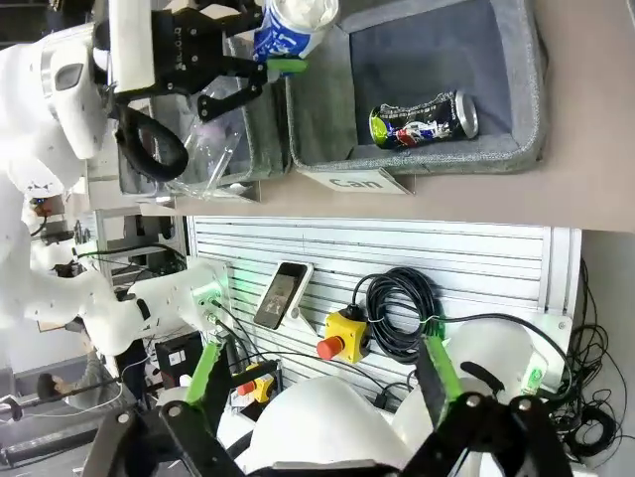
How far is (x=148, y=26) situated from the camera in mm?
174

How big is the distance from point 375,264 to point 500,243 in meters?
0.232

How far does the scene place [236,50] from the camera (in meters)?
0.442

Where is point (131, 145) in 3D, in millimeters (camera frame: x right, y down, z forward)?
(-157, -85, 265)

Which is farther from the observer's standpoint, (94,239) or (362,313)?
(94,239)

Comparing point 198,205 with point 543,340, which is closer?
point 543,340

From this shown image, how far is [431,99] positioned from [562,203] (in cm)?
18.7

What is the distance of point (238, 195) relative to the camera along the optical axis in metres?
0.623

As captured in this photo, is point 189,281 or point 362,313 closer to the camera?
point 362,313

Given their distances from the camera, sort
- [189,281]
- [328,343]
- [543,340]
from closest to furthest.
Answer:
[543,340] → [328,343] → [189,281]

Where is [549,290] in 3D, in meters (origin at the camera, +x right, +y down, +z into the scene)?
(0.331, 0.063, 0.431)

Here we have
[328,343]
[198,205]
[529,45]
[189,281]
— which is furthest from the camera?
[189,281]

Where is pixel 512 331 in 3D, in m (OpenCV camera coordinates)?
(0.278, 0.120, 0.445)

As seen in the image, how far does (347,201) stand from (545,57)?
12.42 inches

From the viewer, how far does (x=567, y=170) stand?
11.48 inches

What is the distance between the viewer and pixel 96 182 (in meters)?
2.599

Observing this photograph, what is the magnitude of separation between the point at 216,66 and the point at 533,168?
1.044 ft

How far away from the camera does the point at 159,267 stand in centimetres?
251.7

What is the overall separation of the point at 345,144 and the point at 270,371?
18.84 inches

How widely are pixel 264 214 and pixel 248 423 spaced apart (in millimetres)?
576

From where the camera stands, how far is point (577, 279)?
1.309ft

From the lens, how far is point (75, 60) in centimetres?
18.7

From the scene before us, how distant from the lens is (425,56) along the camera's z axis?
0.365 metres
